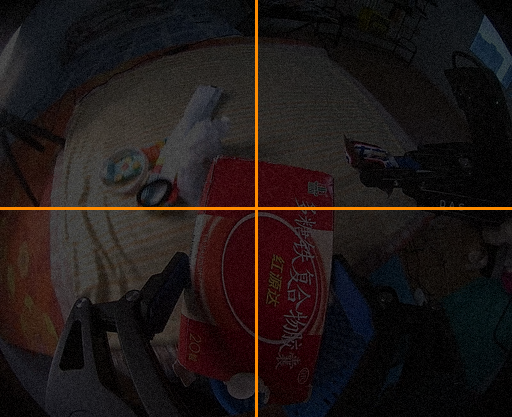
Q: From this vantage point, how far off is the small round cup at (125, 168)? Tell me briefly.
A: Estimated at 7.6 inches.
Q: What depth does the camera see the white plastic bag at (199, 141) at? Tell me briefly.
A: Close to 6.9 inches.
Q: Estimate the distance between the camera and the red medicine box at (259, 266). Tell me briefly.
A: Around 3.8 inches.
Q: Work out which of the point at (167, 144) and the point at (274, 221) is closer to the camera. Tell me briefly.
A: The point at (274, 221) is nearer.
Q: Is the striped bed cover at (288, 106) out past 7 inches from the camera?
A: yes
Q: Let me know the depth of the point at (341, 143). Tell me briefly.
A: Approximately 10.0 inches.
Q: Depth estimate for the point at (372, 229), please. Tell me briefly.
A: About 8.1 inches from the camera.
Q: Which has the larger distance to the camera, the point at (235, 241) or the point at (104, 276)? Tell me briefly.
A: I'd go with the point at (104, 276).
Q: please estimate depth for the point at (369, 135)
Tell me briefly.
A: The depth is 10.8 inches.
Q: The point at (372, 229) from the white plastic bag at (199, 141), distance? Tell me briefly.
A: My estimate is 8.5 inches.
